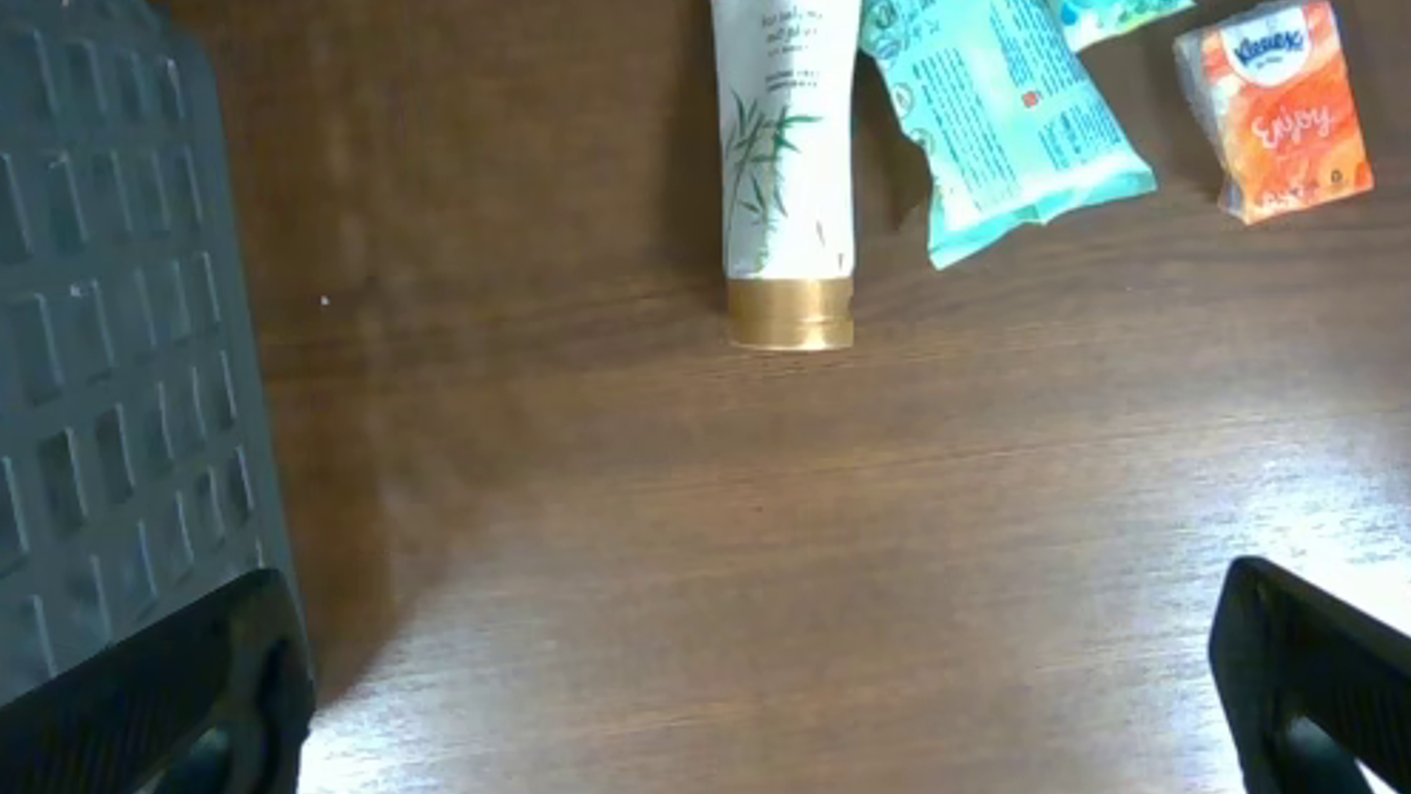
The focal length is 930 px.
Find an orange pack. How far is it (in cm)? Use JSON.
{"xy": [1264, 75], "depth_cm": 33.6}
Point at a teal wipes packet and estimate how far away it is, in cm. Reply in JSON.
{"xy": [1005, 115], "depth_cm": 32.7}
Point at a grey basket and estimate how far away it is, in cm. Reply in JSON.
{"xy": [64, 468], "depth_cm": 24.2}
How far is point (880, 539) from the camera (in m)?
0.394
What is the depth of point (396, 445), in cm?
38.6
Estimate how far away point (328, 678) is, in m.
0.402
